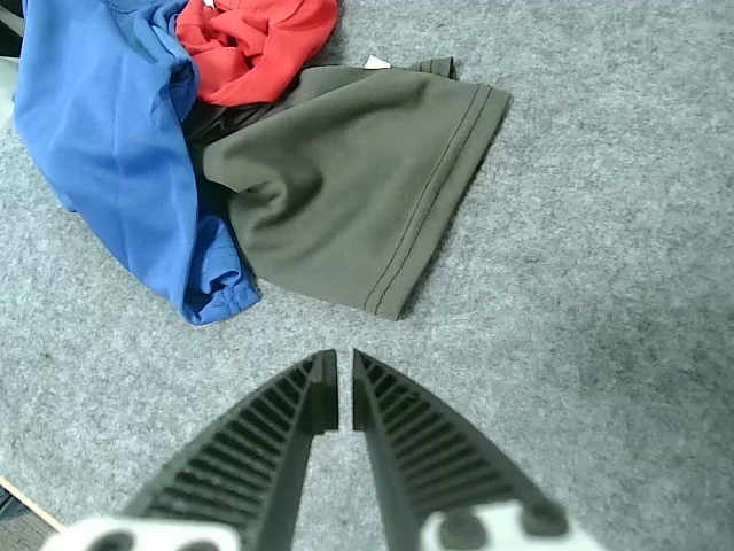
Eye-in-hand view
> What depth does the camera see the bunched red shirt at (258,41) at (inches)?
12.0 inches
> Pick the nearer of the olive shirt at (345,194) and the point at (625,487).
The point at (625,487)
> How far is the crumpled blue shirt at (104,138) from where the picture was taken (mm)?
280 millimeters
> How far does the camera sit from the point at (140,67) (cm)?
27.0 centimeters
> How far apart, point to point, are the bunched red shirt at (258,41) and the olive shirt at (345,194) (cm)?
10.6 centimeters
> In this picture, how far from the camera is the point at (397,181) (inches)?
11.1 inches
